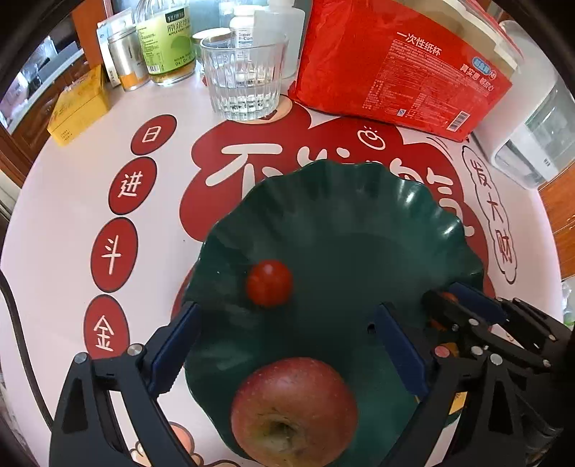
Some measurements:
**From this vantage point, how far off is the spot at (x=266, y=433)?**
Approximately 69 millimeters.

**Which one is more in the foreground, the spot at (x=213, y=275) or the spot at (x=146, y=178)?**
The spot at (x=213, y=275).

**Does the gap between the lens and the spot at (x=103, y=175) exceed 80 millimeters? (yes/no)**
Yes.

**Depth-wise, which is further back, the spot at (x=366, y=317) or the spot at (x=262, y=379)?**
The spot at (x=366, y=317).

